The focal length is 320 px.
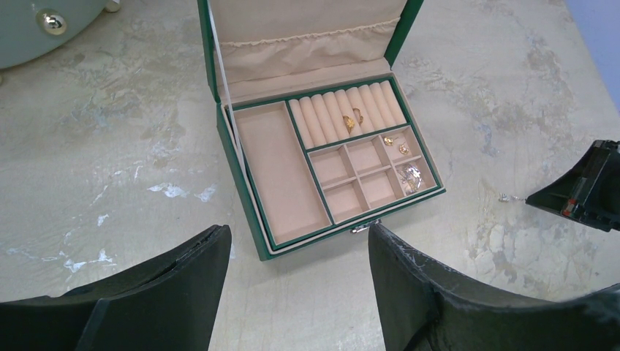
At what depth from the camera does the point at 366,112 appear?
14.96 inches

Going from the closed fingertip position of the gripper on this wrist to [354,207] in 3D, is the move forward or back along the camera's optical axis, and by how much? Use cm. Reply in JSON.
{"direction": "forward", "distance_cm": 20.6}

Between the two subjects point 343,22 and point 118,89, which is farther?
point 118,89

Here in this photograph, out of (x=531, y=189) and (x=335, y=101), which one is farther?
(x=531, y=189)

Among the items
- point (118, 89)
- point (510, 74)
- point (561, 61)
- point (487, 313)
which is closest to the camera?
point (487, 313)

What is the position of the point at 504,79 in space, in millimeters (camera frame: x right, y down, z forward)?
(334, -175, 548)

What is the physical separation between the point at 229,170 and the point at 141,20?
225 mm

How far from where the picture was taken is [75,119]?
0.341m

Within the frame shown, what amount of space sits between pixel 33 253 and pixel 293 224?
0.251 meters

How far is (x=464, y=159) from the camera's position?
47.5 centimetres

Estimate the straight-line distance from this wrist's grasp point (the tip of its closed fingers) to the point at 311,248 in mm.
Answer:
233

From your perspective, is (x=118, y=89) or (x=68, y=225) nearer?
(x=68, y=225)

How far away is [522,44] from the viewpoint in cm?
58.9

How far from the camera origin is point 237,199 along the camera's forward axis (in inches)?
14.39

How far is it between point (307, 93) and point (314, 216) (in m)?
0.142

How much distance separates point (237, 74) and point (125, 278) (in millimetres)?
282

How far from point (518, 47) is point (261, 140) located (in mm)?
540

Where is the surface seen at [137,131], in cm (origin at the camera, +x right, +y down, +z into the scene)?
(-20.2, -5.3, 35.5)

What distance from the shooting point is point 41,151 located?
0.323 m

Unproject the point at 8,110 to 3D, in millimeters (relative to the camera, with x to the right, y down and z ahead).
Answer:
(-321, -71, 326)

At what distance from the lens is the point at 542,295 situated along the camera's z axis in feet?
1.468

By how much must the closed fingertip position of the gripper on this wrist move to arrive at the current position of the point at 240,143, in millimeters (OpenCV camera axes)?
(-66, -60, 164)

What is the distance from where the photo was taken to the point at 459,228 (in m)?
0.439

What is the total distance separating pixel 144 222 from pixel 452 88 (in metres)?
0.483

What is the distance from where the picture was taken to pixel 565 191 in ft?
1.322

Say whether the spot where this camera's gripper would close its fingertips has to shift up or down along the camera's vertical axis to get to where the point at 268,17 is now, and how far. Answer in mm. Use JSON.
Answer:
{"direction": "up", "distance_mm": 174}

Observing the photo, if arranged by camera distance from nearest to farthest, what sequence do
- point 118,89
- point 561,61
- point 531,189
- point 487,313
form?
1. point 487,313
2. point 118,89
3. point 531,189
4. point 561,61
